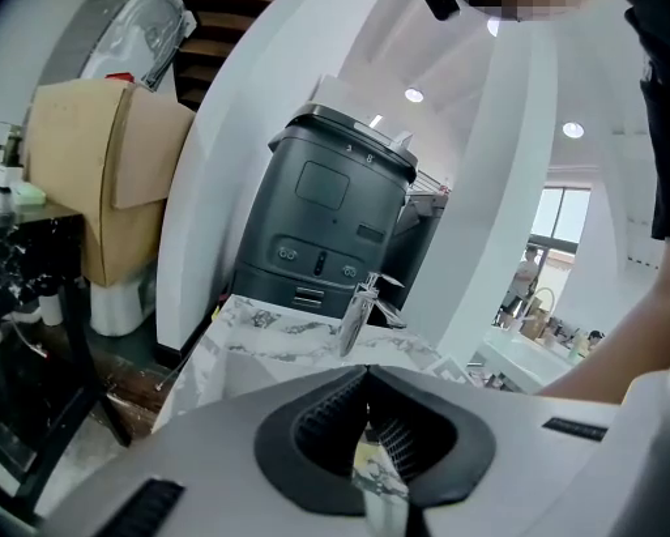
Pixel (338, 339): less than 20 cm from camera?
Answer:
no
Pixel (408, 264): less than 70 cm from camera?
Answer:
no
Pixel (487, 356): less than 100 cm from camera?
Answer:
yes
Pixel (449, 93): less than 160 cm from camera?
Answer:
no
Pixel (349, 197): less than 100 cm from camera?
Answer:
yes
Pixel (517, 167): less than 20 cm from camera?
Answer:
no
